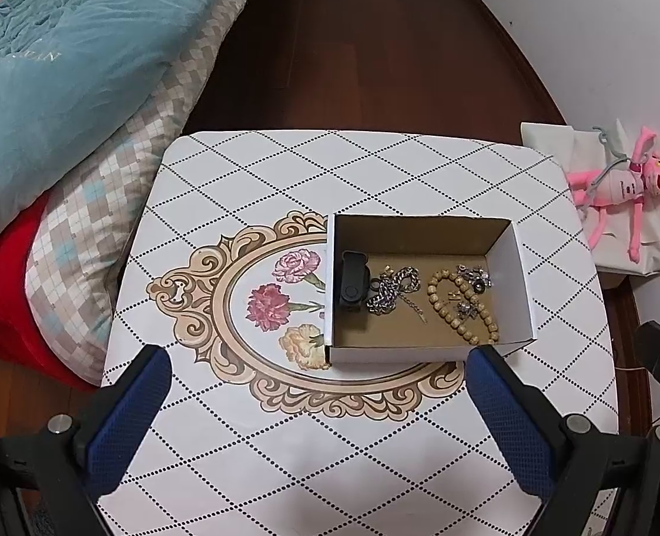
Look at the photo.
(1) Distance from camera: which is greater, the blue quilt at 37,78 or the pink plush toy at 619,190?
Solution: The pink plush toy, by depth.
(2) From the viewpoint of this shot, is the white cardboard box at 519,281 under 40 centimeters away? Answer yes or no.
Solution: yes
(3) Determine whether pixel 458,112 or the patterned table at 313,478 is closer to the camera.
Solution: I'd say the patterned table at 313,478.
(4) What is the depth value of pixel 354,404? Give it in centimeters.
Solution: Around 30.7 centimeters.
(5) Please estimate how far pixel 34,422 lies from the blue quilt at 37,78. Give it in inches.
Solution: Best guess: 32.2 inches.
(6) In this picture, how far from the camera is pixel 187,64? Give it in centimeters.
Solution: Maybe 52.8 centimeters.
